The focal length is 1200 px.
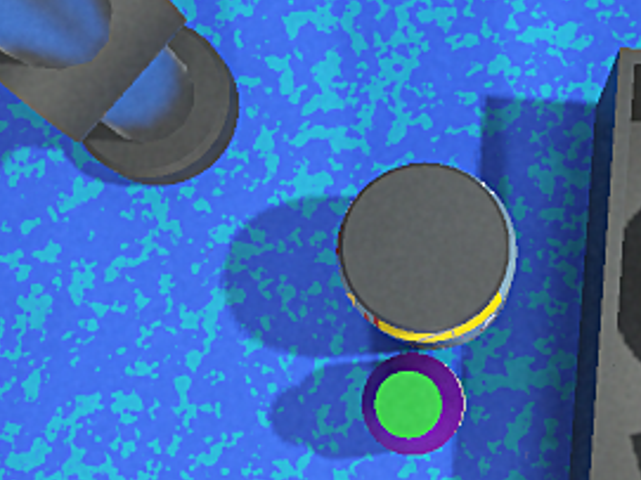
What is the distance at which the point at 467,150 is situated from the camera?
0.671 metres

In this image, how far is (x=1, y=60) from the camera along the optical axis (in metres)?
0.510

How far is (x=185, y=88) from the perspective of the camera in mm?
641

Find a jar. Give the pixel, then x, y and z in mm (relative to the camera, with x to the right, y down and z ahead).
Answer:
(426, 254), at (48, 6, 536)

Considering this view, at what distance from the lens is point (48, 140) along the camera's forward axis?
2.308ft

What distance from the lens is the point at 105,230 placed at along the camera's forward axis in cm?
69.2
